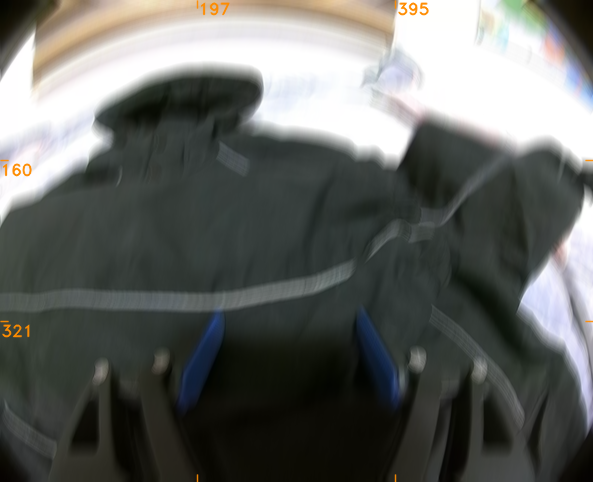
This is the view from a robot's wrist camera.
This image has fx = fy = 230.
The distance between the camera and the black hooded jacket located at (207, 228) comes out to 5.7 inches.
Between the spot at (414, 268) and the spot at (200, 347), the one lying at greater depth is the spot at (414, 268).
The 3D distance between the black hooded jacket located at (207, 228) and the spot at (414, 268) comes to 5.4 inches.
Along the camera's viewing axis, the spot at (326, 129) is 13.8 inches out.
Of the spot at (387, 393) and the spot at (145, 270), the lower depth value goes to the spot at (387, 393).
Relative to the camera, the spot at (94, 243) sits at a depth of 5.0 inches.
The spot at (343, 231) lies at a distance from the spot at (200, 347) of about 4.4 inches.
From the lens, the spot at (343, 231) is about 5.9 inches away.
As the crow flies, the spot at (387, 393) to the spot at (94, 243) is 8.0 inches.
